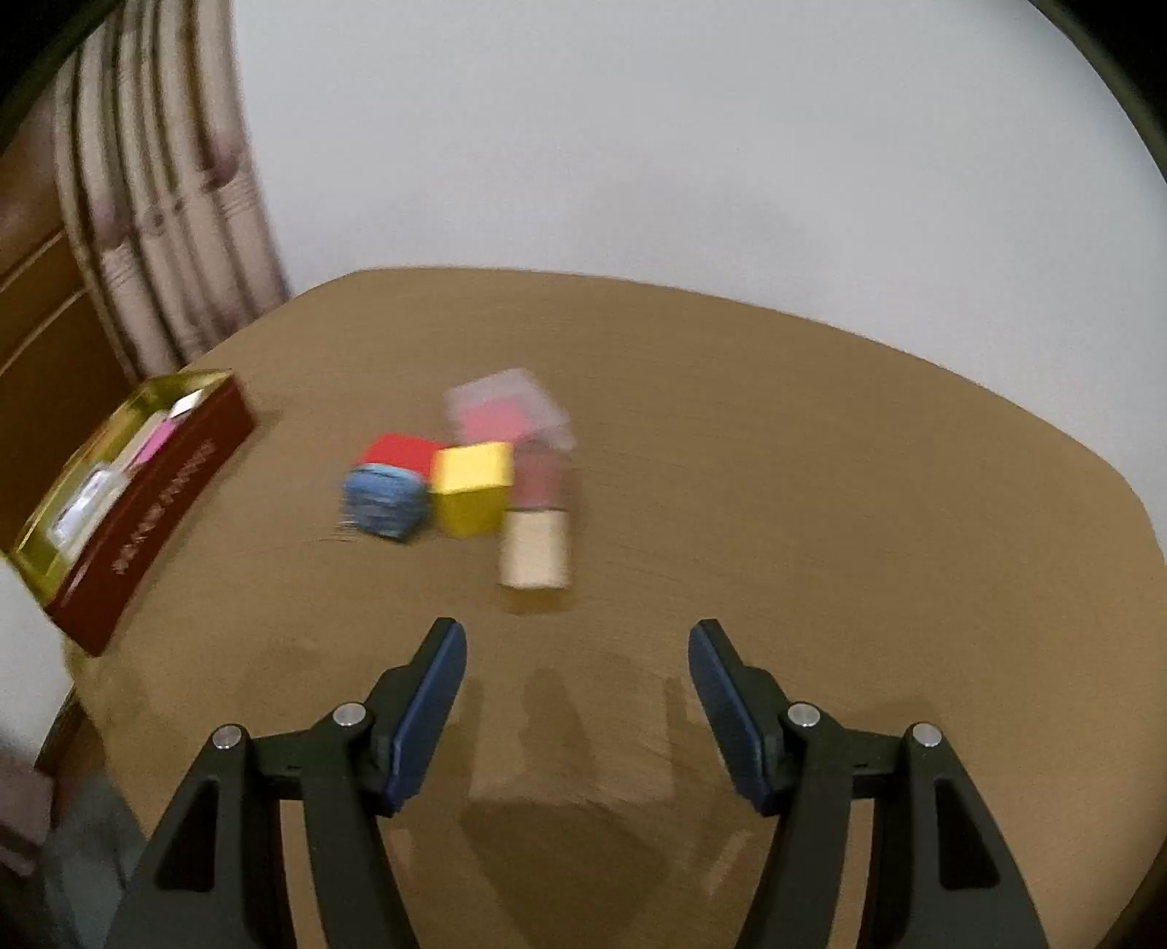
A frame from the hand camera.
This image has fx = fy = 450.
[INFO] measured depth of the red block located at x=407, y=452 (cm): 20.9
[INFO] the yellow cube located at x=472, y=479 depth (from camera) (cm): 18.3
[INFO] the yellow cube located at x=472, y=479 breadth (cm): 3.3
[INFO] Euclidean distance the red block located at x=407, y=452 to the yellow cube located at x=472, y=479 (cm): 4.9
